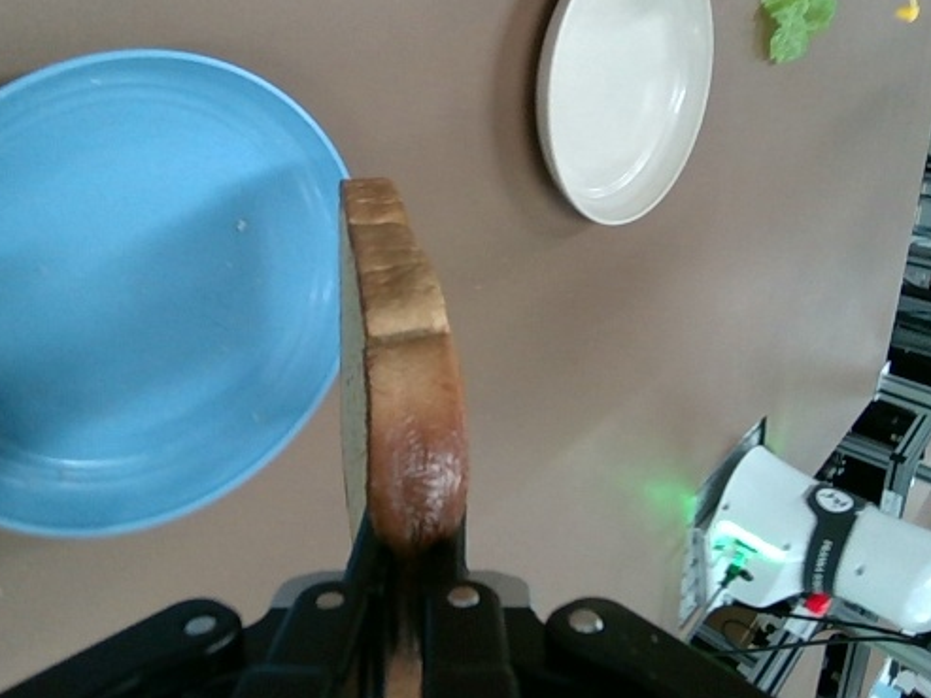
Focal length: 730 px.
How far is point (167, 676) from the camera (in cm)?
9.9
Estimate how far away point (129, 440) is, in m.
0.31
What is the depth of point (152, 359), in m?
0.31
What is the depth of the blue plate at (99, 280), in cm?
28.4
